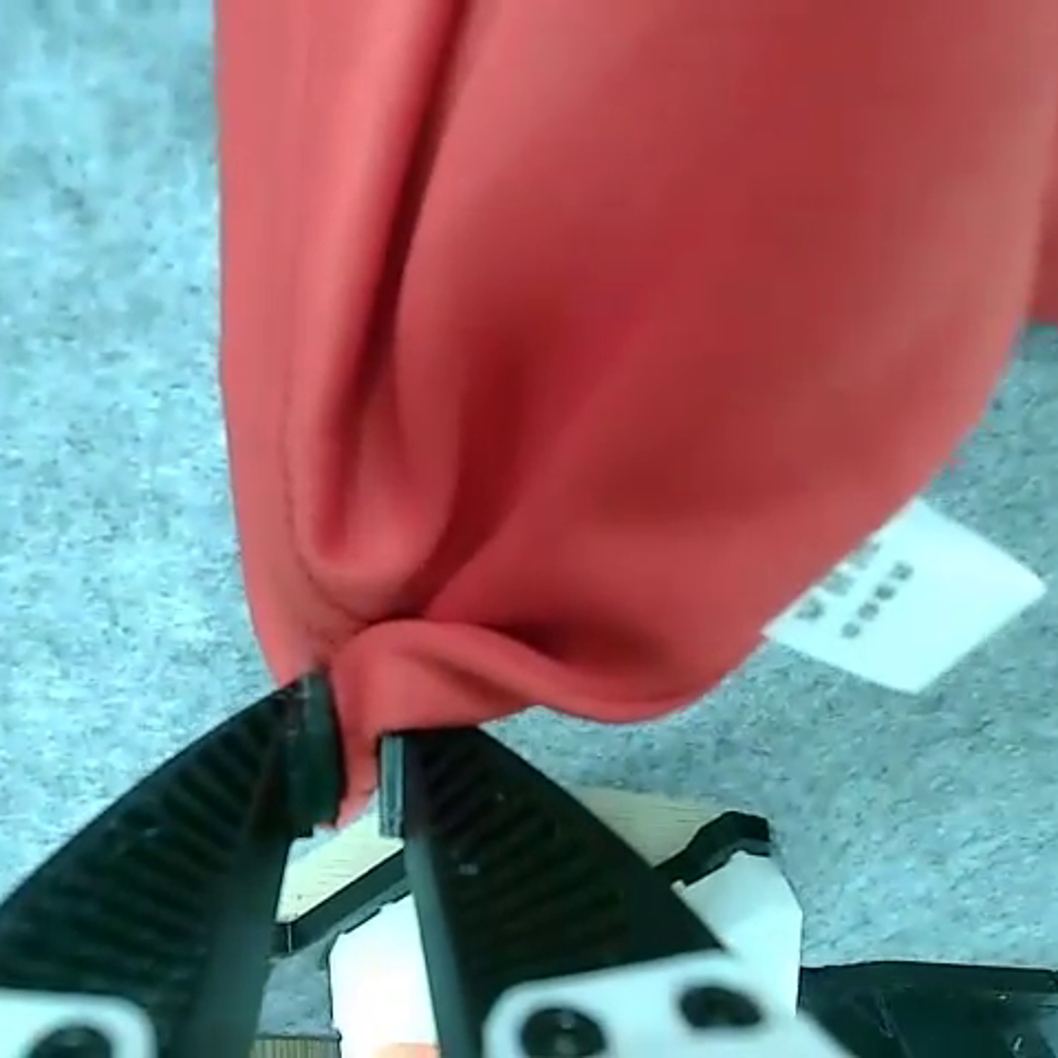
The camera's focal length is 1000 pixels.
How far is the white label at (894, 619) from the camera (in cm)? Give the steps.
Real size ~ 3.3 cm
Endpoints: (840, 668), (986, 540)
Apparent size = sqrt((986 - 840)**2 + (668 - 540)**2) = 194 px
Distance = focal length * real size / apparent size = 1000 * 3.3 / 194 = 17.0 cm
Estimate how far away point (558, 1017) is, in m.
0.075
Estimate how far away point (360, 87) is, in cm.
10.3
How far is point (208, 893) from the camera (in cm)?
9.0
